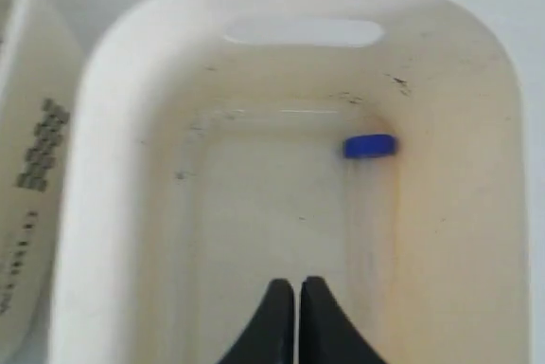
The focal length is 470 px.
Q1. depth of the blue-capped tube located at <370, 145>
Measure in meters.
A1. About 0.307 meters from the camera.

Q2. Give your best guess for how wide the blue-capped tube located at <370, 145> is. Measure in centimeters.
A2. 3.3 centimeters wide.

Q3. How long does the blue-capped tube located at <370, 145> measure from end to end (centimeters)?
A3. Maybe 13.8 centimeters.

